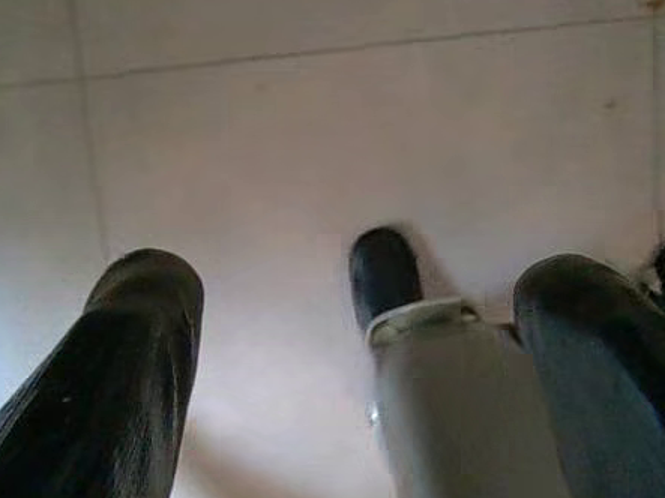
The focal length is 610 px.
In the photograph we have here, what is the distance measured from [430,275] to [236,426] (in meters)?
0.26

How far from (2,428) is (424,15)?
601 mm

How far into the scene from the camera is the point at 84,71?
608mm

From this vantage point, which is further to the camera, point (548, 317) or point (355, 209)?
point (355, 209)

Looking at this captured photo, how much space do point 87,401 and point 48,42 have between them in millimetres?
640

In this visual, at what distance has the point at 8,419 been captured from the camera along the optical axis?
0.06 m

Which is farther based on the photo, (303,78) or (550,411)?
(303,78)

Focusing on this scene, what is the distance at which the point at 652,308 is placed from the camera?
0.264 ft

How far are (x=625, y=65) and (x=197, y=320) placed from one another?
0.63 m

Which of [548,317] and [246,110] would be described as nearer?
[548,317]

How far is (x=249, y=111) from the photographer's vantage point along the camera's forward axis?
0.61 m

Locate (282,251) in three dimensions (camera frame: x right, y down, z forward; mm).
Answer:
(-51, 2, 635)

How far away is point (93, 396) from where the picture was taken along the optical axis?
0.209 ft

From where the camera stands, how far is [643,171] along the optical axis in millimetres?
618

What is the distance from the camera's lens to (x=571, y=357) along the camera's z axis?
0.277 feet

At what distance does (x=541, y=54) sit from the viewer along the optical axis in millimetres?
605

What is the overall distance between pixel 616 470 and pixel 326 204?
1.816 feet

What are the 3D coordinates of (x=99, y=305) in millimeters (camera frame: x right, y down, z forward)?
(-31, 7, 81)

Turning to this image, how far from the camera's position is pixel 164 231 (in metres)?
0.64

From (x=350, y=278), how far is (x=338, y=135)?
0.14 metres

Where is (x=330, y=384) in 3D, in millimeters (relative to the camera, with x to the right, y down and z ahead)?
(-2, 144, 651)
